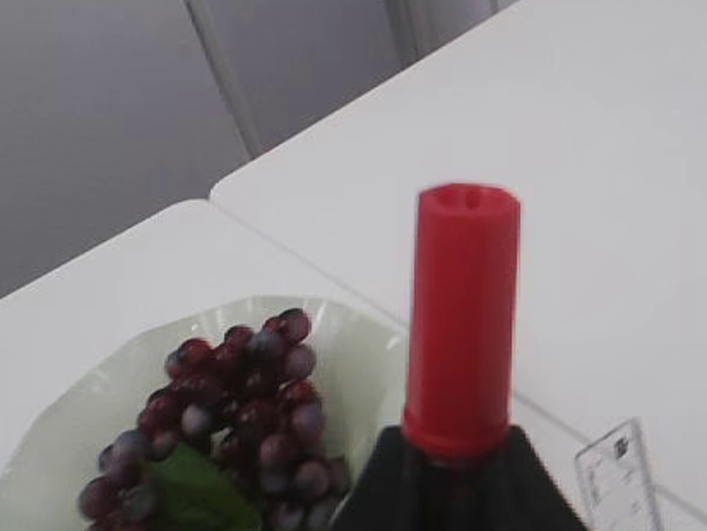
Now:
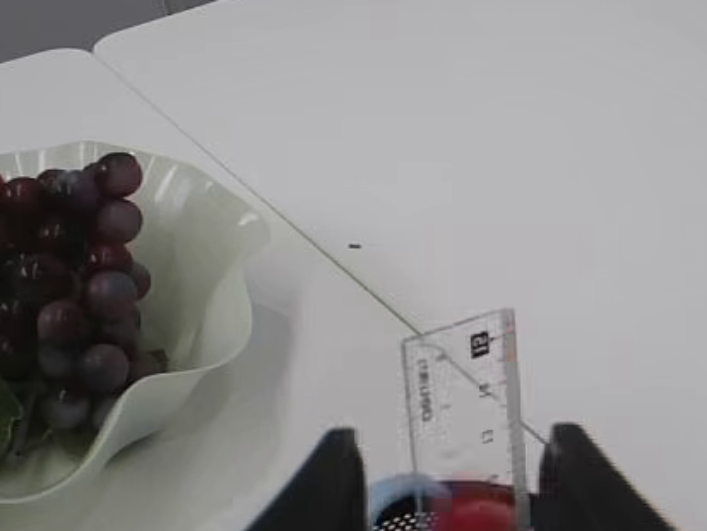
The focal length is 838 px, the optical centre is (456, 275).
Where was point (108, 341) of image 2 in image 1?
[310, 460]
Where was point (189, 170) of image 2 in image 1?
[336, 306]
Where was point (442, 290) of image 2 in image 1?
[553, 370]
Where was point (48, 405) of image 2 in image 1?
[275, 516]
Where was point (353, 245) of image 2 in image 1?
hidden
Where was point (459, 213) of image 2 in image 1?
[552, 299]
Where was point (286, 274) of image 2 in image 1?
hidden
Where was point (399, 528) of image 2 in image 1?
out of view
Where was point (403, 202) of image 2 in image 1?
hidden
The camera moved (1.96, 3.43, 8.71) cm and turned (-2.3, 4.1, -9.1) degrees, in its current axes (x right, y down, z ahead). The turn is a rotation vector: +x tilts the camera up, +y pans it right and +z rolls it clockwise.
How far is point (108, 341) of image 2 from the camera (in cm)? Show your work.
Same point in image 1: (310, 460)
Lens distortion: small
Without the rotation = (310, 460) rotated by (2.3, -4.1, 9.1) degrees = (224, 398)
Shift in x = 224 - 108 = 116 px
Pixels from centre = 224 - 456 = -232 px
Depth = (focal length × move right - pixels from centre × move ahead) / shift = (838 × 1.96 - (-232) × 8.71) / 116 = (1642.48 - (-2020.72)) / 116 = 3663.2 / 116 = 31.6 cm
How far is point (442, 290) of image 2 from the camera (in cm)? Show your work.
Same point in image 1: (553, 370)
Lens distortion: small
Without the rotation = (553, 370) rotated by (2.3, -4.1, 9.1) degrees = (479, 345)
Shift in y = 345 - 290 = 55 px
Pixels from centre = 345 - 275 = 70 px
Depth = (focal length × move down - pixels from centre × move ahead) / shift = (838 × 3.43 - 70 × 8.71) / 55 = (2874.34 - 609.7) / 55 = 2264.64 / 55 = 41.2 cm
